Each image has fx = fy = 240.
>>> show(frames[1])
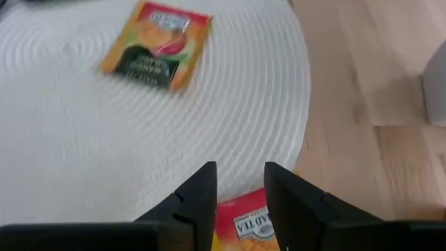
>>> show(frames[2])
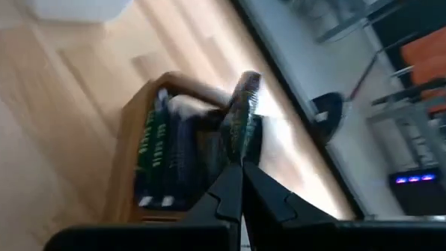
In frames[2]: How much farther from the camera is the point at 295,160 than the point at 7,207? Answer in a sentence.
Relative to the point at 7,207, the point at 295,160 is further back by 18.5 centimeters.
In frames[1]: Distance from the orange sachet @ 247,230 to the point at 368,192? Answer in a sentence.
The direct distance between the point at 368,192 and the orange sachet @ 247,230 works out to 8.6 centimeters.
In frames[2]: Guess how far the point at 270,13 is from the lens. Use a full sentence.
The distance between the camera and the point at 270,13 comes out to 208.7 centimeters.
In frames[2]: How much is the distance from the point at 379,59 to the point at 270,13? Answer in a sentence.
Measured point to point, the point at 379,59 and the point at 270,13 are 248.1 centimeters apart.
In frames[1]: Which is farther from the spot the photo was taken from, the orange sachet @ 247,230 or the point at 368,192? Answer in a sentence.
Of the orange sachet @ 247,230 and the point at 368,192, the one farther from the camera is the point at 368,192.
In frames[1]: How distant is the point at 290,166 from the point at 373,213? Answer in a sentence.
The estimated distance from the point at 290,166 to the point at 373,213 is 5.9 centimeters.
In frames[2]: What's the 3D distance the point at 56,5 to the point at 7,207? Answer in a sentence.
A straight line from the point at 56,5 to the point at 7,207 would be 12.8 centimeters long.
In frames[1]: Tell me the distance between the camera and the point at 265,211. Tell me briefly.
The point at 265,211 sits 14.0 centimeters from the camera.
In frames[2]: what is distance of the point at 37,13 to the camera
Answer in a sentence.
The range from the camera to the point at 37,13 is 16.2 centimeters.
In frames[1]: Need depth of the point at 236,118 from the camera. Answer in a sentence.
The camera sees the point at 236,118 at a depth of 17.1 centimeters.
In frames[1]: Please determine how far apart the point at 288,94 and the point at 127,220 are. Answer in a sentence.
A string stretched from the point at 288,94 to the point at 127,220 would measure 13.8 centimeters.
